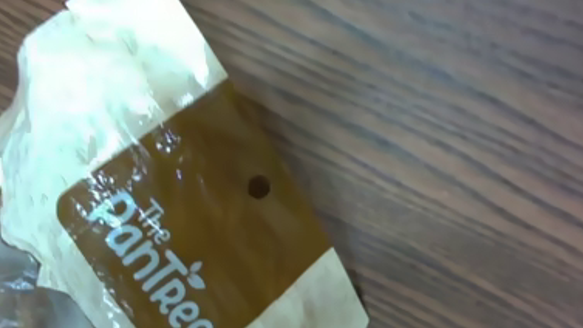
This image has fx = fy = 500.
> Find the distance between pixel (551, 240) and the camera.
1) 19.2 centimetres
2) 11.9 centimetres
1
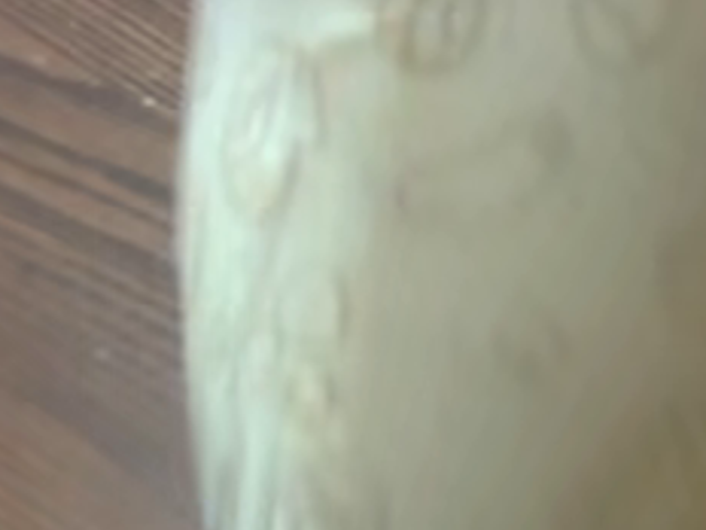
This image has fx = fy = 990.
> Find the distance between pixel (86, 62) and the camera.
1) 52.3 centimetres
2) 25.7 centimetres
2
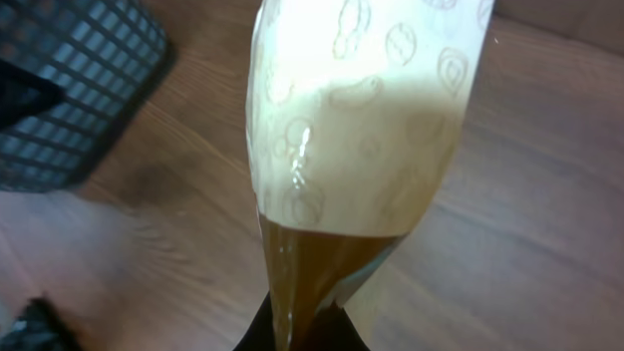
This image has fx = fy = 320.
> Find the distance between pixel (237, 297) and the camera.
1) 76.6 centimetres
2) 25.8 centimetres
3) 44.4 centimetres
3
